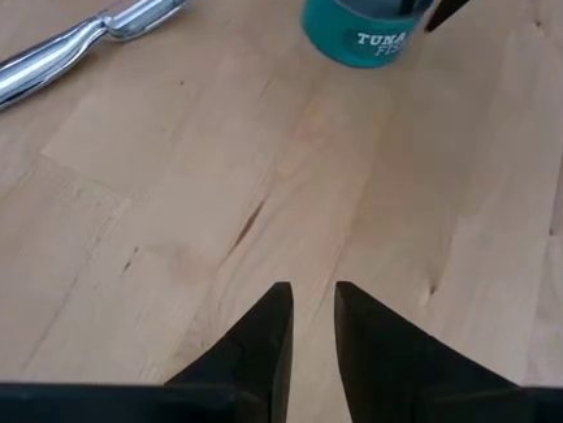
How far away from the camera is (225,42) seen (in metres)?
0.225

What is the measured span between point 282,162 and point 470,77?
12.8cm

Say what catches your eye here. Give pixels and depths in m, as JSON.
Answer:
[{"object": "metal peeler", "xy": [47, 57], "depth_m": 0.194}]

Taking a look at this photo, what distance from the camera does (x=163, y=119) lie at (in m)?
0.201

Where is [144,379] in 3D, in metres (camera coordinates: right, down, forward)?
(-0.052, 0.064, 0.156)

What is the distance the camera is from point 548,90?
25.3cm

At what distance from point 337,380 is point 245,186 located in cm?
9.3

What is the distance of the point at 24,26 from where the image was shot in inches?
8.14

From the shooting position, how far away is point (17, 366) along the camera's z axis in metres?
0.150

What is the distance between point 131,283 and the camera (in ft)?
0.555

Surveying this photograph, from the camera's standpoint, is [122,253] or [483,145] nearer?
[122,253]

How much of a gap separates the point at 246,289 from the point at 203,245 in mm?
27

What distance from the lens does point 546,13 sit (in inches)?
11.03

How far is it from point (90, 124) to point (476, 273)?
19.3 centimetres

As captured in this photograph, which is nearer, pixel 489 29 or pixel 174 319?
pixel 174 319

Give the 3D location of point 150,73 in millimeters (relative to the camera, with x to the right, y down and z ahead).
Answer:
(-65, -69, 209)

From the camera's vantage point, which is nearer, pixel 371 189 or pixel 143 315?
pixel 143 315

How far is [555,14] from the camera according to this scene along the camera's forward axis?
0.922 feet
